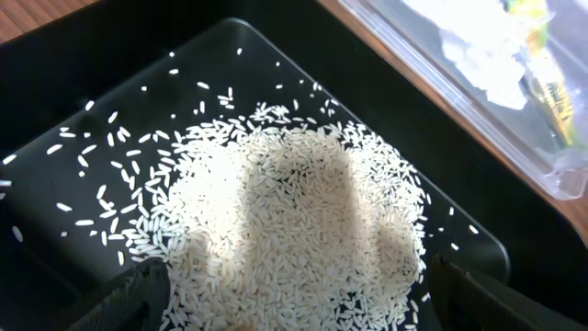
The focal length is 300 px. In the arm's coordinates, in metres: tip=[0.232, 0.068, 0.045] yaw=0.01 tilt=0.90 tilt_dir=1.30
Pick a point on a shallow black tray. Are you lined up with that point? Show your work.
Shallow black tray: at (68, 62)
Going straight down, the gripper lands at: (256, 277)
Error right in the picture ~ -0.093 m
Error up in the picture ~ 0.084 m
Picture right, in the arm's axes = (cos(yaw), sin(yaw)) = (cos(0.01), sin(0.01)) = (1.000, 0.010)
Picture up, in the arm's axes = (-sin(yaw), cos(yaw)) = (-0.010, 1.000)
Move = error right * picture right + error up * picture up = -0.093 * (1.000, 0.010) + 0.084 * (-0.010, 1.000) = (-0.094, 0.083) m
Target = tip + move = (0.232, 0.068) + (-0.094, 0.083) = (0.138, 0.151) m
Length of the move = sqrt((-0.094)**2 + 0.083**2) = 0.125 m
Lined up (within 0.02 m)? 0.125 >= 0.02, so no
